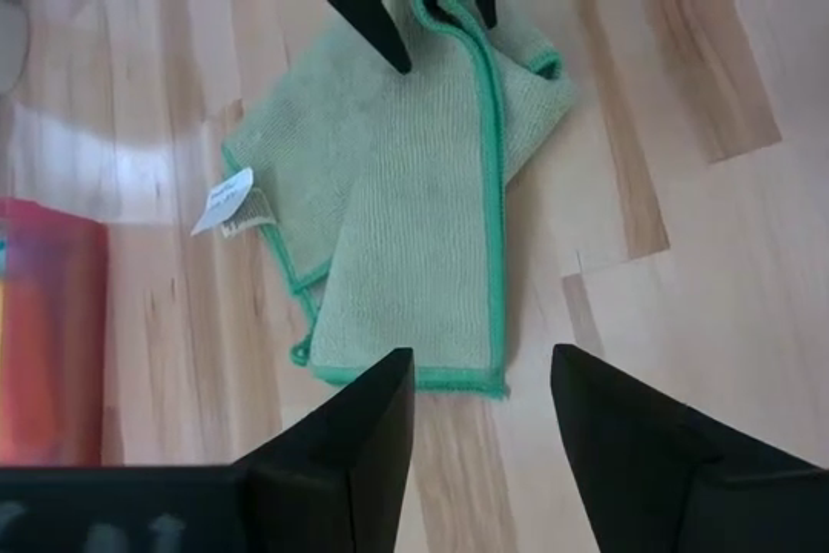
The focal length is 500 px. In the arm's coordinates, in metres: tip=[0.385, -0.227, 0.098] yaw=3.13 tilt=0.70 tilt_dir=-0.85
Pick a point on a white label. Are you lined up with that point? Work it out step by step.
White label: at (226, 197)
Where the gripper would land if it went straight down: (590, 362)
Gap right in the picture ≈ -0.193 m
Gap up in the picture ≈ 0.094 m
Picture right, in the arm's axes = (cos(yaw), sin(yaw)) = (cos(3.13), sin(3.13)) = (-1.000, 0.012)
Picture up, in the arm's axes = (-sin(yaw), cos(yaw)) = (-0.012, -1.000)
Move = gap right × picture right + gap up × picture up = -0.193 × (-1.000, 0.012) + 0.094 × (-0.012, -1.000) = (0.192, -0.096) m
New position = tip + move = (0.385, -0.227) + (0.192, -0.096) = (0.577, -0.323) m
Length of the move = √(0.192² + (-0.096)²) = 0.215 m
Lined up (within 0.02 m)? 0.215 ≥ 0.02, so no
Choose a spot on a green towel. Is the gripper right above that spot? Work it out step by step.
Green towel: at (384, 152)
Where the gripper would land if it went straight down: (590, 362)
Gap right in the picture ≈ -0.081 m
Gap up in the picture ≈ 0.095 m
Picture right, in the arm's axes = (cos(yaw), sin(yaw)) = (cos(3.13), sin(3.13)) = (-1.000, 0.012)
Picture up, in the arm's axes = (-sin(yaw), cos(yaw)) = (-0.012, -1.000)
Move = gap right × picture right + gap up × picture up = -0.081 × (-1.000, 0.012) + 0.095 × (-0.012, -1.000) = (0.080, -0.096) m
New position = tip + move = (0.385, -0.227) + (0.080, -0.096) = (0.465, -0.323) m
Length of the move = √(0.080² + (-0.096)²) = 0.125 m
Lined up (within 0.02 m)? 0.125 ≥ 0.02, so no
